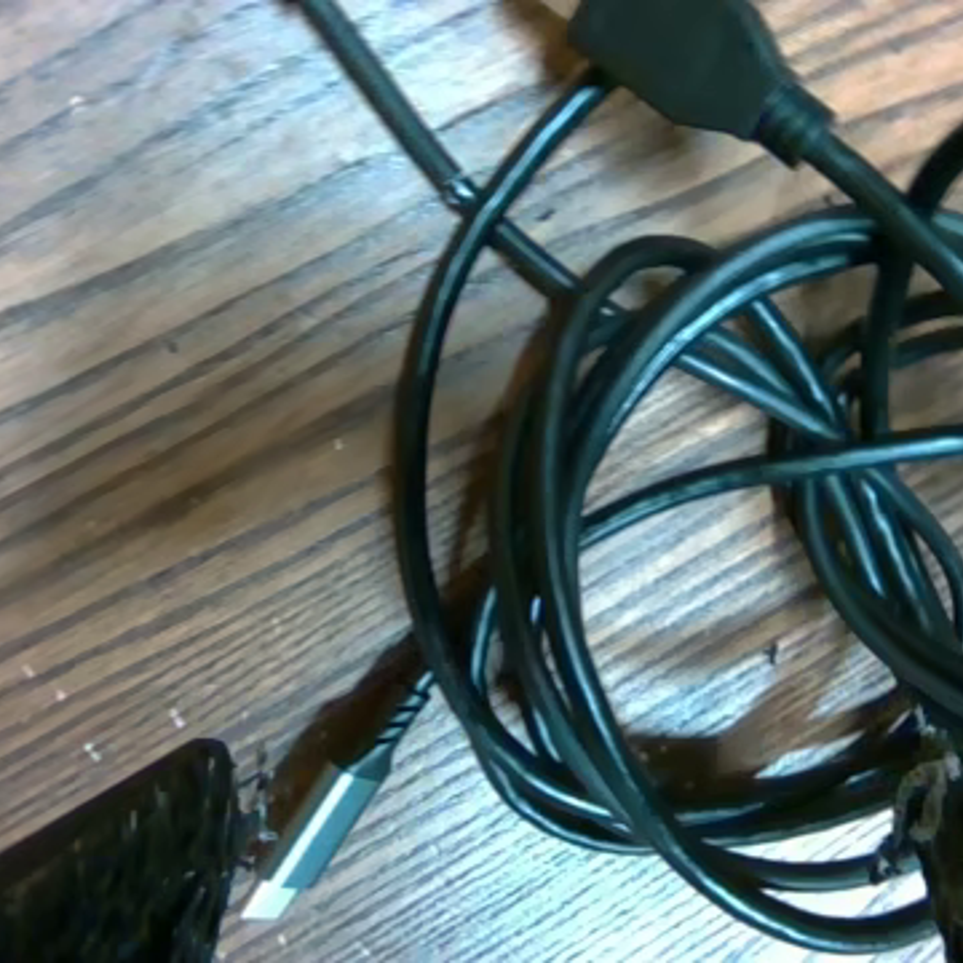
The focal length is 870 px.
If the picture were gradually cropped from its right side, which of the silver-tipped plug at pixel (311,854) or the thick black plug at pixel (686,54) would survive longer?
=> The silver-tipped plug
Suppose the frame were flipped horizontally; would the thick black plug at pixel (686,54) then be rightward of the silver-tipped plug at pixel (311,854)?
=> No
